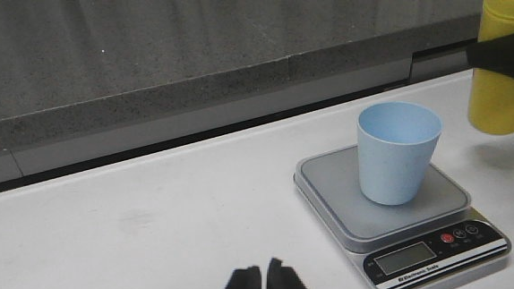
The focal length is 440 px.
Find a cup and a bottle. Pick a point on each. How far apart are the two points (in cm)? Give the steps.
Cup: at (398, 131), depth ≈ 44.7 cm
Bottle: at (501, 103), depth ≈ 44.3 cm
Offset in the image plane ≈ 10.5 cm
Depth offset = 44.7 - 44.3 = 0.4 cm
Total distance = √(offset in the image plane² + depth offset²) = √(10.5² + 0.4²) = 10.5 cm
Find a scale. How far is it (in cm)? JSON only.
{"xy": [415, 250], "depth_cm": 42.0}
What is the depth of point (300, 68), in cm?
61.6
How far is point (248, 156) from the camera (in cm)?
59.4
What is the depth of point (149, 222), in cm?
50.5
